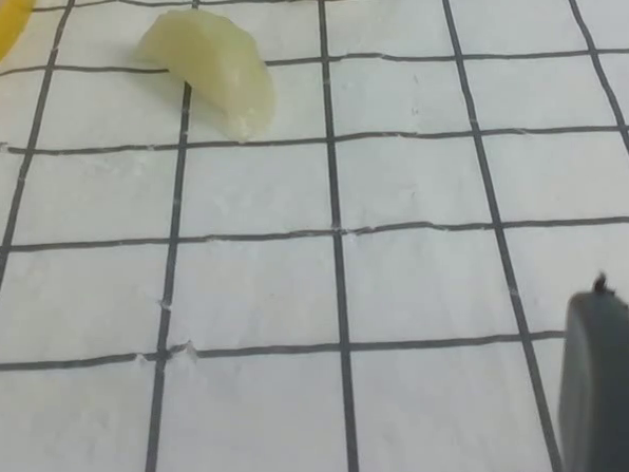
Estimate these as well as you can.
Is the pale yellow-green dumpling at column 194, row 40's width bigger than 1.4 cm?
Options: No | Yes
Yes
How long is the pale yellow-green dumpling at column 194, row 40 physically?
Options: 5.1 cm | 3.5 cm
5.1 cm
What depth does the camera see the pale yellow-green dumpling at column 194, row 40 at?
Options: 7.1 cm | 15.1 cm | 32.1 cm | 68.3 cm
32.1 cm
